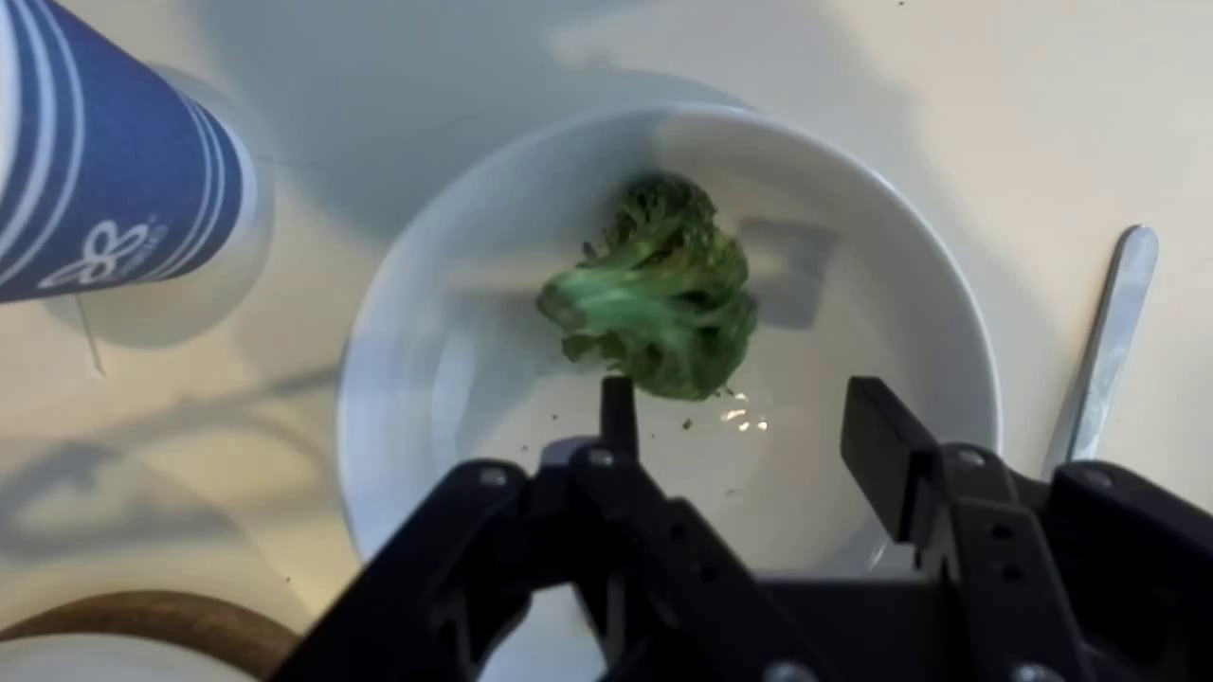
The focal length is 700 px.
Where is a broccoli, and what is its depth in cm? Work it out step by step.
Location: (650, 304)
Opposite edges: (604, 248), (739, 363)
Size in pixels = √((739 - 604)² + (363 - 248)²) = 177 px
Real size ≈ 5.3 cm
Distance from the camera = focal length × real size / size in pixels = 700 × 5.3 / 177 = 21.0 cm
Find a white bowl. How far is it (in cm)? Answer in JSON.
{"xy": [465, 389], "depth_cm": 22.4}
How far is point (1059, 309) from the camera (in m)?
0.240
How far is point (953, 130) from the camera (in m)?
0.237
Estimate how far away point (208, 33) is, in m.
0.231
